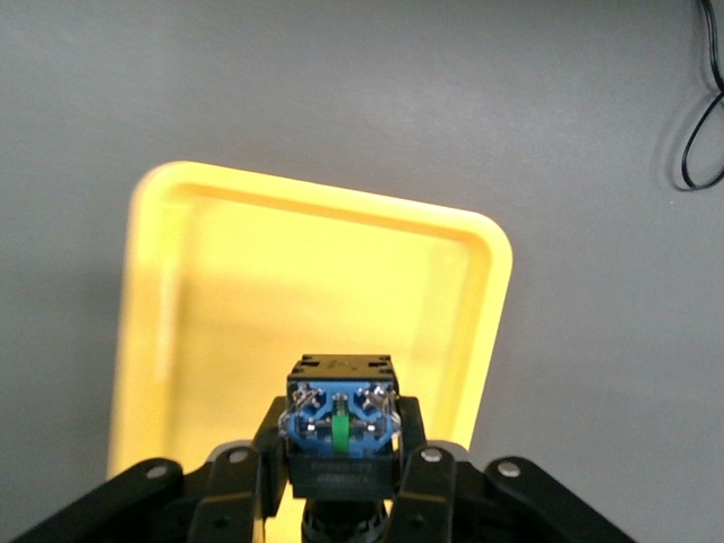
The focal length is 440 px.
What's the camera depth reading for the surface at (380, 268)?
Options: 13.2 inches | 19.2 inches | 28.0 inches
13.2 inches
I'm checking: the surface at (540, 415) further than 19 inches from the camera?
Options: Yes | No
No
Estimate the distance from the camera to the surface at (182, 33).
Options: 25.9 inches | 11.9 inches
11.9 inches
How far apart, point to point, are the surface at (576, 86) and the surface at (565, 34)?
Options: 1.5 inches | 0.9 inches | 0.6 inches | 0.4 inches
1.5 inches
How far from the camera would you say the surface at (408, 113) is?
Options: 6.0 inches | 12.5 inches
12.5 inches
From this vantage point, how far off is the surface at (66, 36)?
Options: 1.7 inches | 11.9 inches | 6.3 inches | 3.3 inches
11.9 inches
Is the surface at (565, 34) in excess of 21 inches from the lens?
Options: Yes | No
No
